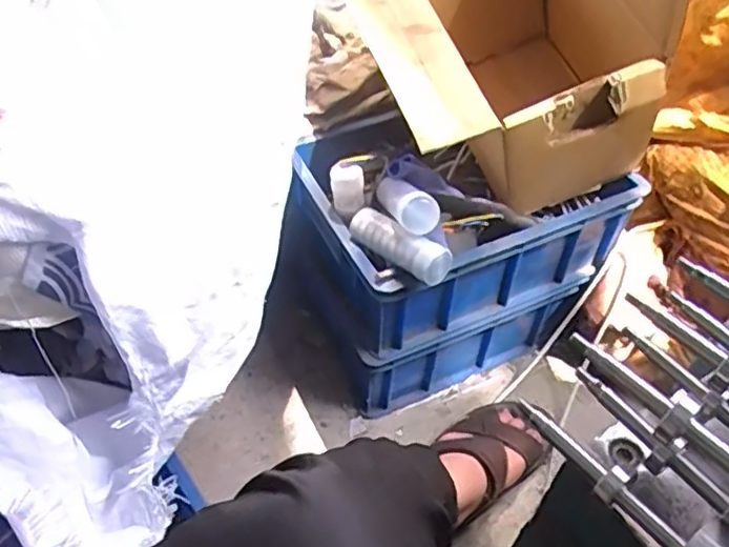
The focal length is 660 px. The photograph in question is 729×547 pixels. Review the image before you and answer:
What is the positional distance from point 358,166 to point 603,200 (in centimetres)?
32.4

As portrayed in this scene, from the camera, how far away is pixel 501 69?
105.3 centimetres

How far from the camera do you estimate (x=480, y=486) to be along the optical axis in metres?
0.790

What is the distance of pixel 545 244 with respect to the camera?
83.6 cm

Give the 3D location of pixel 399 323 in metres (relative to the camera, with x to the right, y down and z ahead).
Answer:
(0.042, 0.060, 0.797)

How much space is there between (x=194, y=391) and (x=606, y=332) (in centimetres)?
58.5

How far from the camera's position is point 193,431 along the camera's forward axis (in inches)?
35.45

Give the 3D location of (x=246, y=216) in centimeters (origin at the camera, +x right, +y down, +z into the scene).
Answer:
(-17.6, -8.5, 98.4)

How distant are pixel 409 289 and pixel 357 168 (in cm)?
16.3

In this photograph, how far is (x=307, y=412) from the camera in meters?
0.967

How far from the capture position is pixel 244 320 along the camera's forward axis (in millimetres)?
688

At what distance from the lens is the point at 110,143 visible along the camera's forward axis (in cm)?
77.3

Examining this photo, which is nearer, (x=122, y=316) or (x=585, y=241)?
(x=122, y=316)

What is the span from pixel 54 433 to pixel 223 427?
33.3 cm

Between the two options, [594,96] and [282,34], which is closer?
[594,96]

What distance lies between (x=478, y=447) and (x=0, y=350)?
55.3cm

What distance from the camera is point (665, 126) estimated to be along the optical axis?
0.980 meters

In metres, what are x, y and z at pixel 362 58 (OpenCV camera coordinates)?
(-0.002, -0.324, 0.995)

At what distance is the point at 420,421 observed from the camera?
3.096ft

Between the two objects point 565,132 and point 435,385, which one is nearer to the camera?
point 565,132

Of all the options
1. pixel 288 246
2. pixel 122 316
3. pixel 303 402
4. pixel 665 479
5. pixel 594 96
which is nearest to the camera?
pixel 665 479

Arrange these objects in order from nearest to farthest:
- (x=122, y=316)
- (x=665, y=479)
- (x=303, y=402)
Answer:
(x=665, y=479)
(x=122, y=316)
(x=303, y=402)

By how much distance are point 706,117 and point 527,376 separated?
1.496 feet
